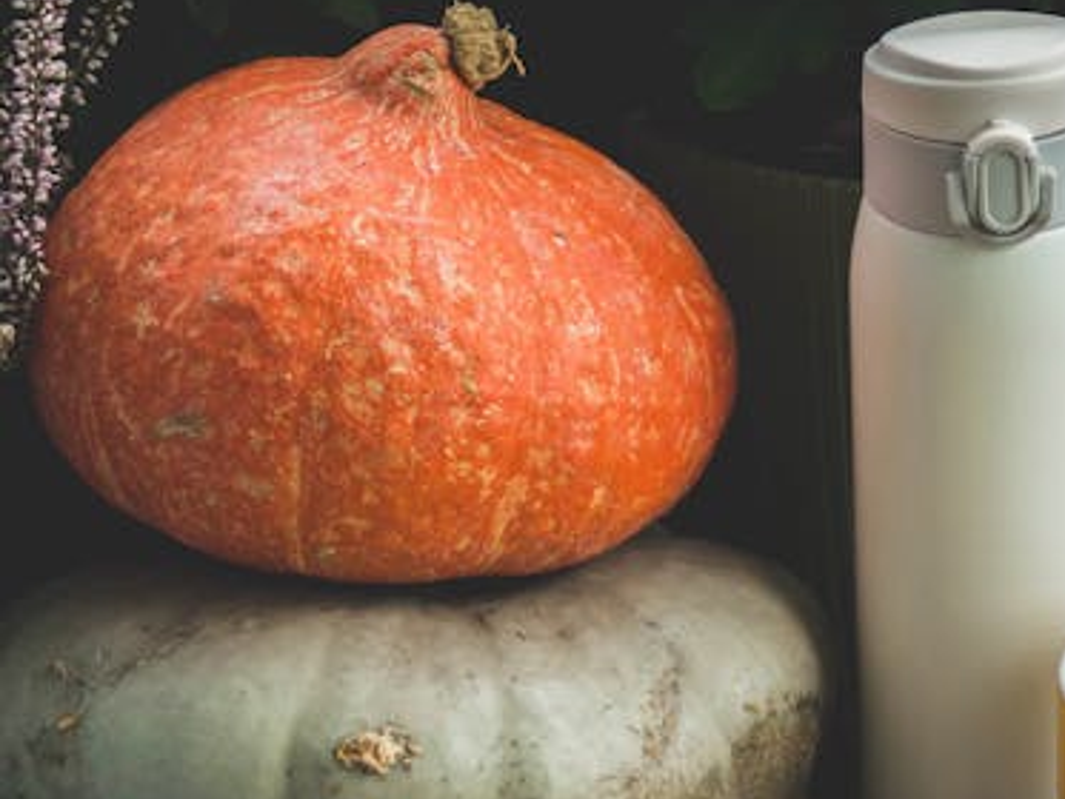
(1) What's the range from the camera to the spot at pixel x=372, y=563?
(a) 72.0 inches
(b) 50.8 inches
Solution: b
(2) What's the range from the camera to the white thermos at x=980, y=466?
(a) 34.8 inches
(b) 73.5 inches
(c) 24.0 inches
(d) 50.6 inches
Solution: d
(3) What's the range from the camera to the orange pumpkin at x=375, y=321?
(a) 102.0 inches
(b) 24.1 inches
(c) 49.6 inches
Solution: c
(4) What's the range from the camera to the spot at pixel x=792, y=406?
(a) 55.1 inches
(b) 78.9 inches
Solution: a
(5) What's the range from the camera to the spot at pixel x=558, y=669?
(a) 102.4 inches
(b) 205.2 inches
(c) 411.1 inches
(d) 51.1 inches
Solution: d
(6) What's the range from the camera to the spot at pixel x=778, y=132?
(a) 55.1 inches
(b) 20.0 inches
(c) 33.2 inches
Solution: a
